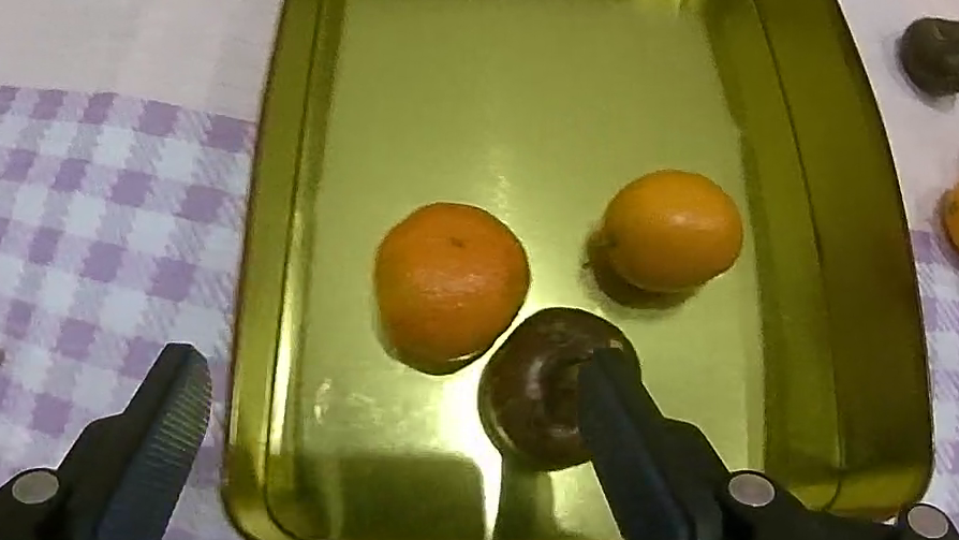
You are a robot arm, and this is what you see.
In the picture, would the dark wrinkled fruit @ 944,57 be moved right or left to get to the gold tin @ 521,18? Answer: Left.
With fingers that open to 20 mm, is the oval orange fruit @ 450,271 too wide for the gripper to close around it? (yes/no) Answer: Yes.
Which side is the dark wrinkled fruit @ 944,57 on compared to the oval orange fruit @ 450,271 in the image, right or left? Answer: Right.
